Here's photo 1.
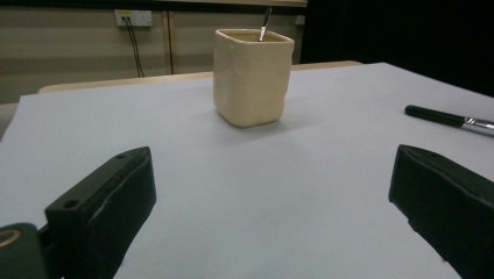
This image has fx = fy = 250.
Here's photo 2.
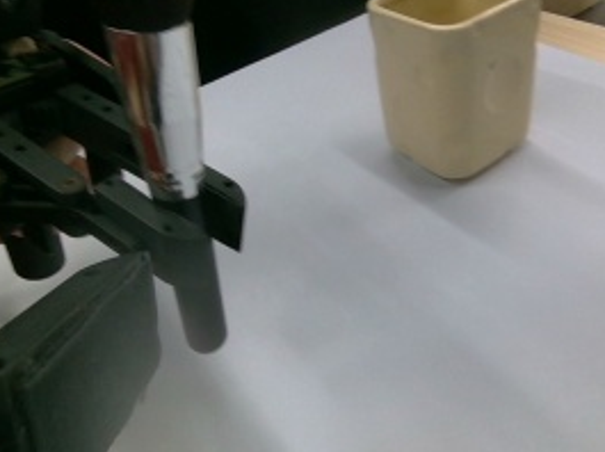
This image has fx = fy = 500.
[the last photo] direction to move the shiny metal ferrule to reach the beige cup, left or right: right
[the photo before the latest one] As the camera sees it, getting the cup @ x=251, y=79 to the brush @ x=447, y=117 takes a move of 0.303 m right, 0.035 m down and 0.095 m forward.
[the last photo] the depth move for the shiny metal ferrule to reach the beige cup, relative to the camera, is farther
